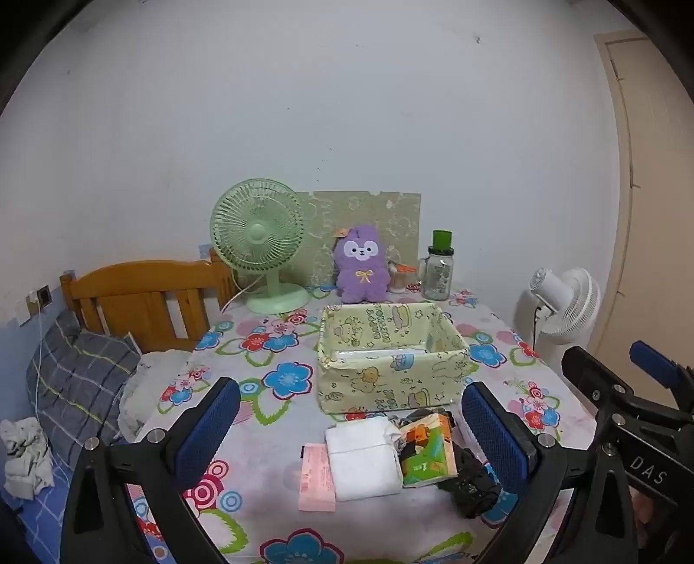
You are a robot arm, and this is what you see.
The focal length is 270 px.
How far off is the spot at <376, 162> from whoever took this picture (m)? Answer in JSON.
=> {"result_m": 0.684}
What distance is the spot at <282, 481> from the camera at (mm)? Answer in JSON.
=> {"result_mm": 247}
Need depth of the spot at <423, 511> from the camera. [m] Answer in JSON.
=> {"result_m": 0.210}
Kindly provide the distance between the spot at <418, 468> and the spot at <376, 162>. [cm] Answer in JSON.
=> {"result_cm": 72.8}
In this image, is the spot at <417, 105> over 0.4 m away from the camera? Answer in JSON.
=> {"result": true}
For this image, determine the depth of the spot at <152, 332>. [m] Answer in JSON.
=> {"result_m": 0.802}
